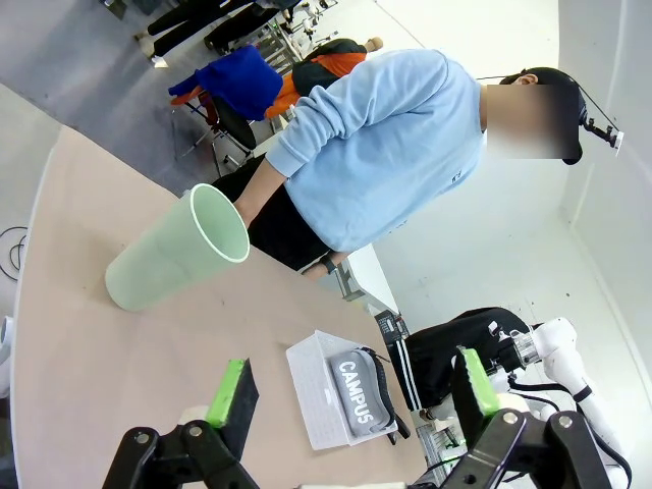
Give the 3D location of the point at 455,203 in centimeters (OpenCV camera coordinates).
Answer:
(120.0, -58.5, 344.4)

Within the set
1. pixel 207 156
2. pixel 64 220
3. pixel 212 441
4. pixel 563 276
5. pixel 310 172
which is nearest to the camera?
pixel 212 441

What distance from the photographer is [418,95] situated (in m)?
0.73

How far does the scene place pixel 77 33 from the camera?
5.129 ft

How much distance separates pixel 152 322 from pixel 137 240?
0.371 feet

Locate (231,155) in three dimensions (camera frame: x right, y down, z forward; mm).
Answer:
(-871, -920, 2977)

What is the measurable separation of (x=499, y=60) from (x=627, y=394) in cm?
337.3

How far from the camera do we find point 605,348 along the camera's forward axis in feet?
9.06

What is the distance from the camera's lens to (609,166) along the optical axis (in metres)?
2.35

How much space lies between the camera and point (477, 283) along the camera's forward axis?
3.65 m

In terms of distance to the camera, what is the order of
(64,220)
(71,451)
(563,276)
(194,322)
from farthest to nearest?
(563,276), (194,322), (64,220), (71,451)

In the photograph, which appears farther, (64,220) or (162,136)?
(162,136)

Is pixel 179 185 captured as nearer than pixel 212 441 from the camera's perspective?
No

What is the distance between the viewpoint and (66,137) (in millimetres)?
374

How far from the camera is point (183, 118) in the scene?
2.45 meters

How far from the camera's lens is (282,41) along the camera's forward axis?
160.55 inches

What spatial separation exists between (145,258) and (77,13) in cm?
257.1

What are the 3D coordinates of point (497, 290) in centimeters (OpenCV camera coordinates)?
(168.1, 28.7, 351.1)

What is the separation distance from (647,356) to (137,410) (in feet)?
12.69

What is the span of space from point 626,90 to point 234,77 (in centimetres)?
273.9

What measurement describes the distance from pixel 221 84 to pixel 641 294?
3765 millimetres

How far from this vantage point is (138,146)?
6.026 ft

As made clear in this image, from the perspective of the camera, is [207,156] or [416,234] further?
[416,234]
